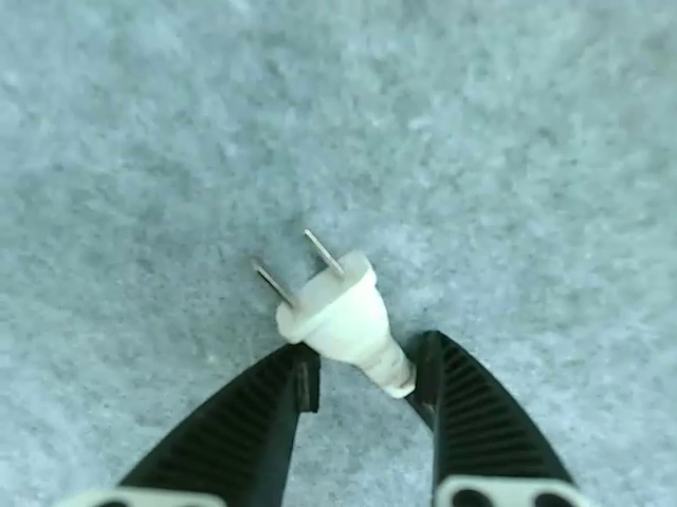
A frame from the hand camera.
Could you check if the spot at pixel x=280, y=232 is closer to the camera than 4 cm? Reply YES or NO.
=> NO
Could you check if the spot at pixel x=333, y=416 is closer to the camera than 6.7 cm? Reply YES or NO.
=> NO
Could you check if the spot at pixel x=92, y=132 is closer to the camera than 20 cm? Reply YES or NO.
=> YES
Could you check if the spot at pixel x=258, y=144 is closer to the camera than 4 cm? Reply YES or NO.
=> NO
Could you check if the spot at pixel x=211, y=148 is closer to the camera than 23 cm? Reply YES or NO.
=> YES
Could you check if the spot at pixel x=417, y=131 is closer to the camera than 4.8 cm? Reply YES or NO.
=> NO
